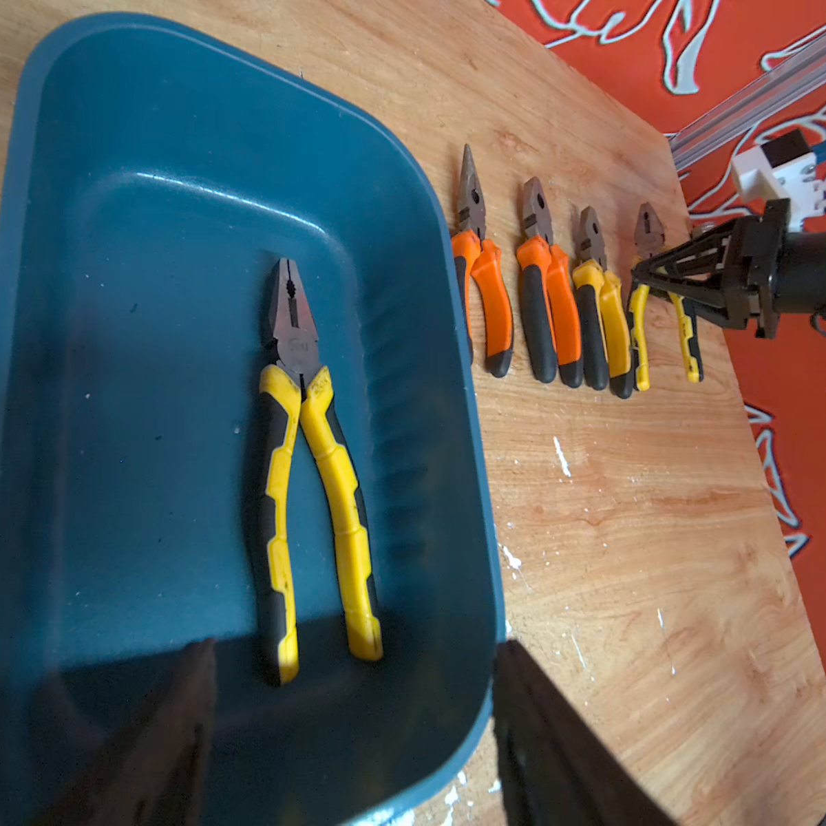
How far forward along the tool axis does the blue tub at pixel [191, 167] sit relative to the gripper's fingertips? Something like 17.2 centimetres.
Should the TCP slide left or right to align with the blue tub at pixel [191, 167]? Left, judging by the image.
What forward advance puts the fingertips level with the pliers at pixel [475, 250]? Something like 25.1 centimetres.
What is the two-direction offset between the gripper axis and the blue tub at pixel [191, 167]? Move the gripper 7.1 centimetres to the left and 8.2 centimetres up.
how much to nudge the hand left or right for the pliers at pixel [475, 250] 8.5 centimetres to the right, more or less.
